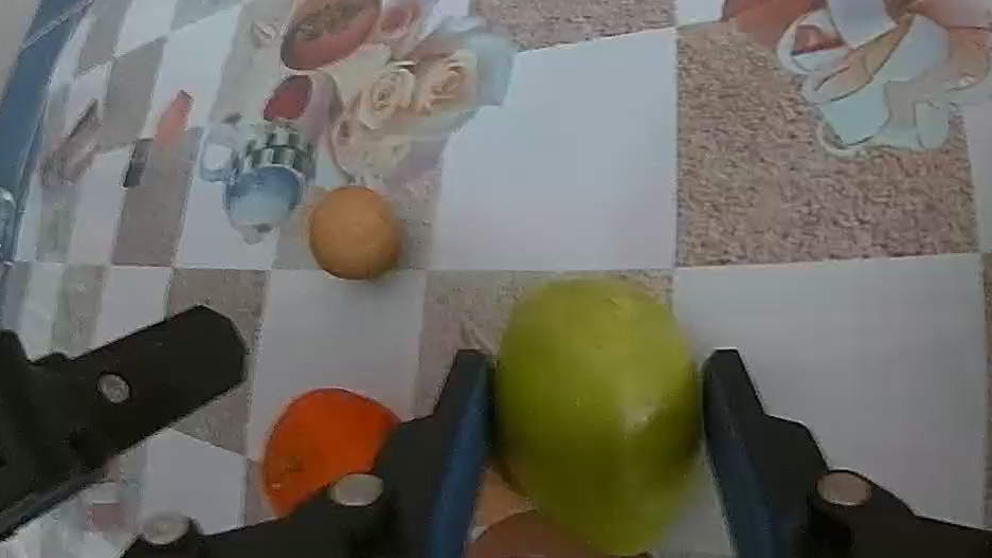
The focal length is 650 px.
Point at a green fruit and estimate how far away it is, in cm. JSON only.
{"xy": [596, 389], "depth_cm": 10.5}
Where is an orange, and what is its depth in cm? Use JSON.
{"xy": [331, 432], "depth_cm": 12.9}
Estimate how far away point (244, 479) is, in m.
0.172
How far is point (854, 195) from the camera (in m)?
0.131
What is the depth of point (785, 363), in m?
0.126
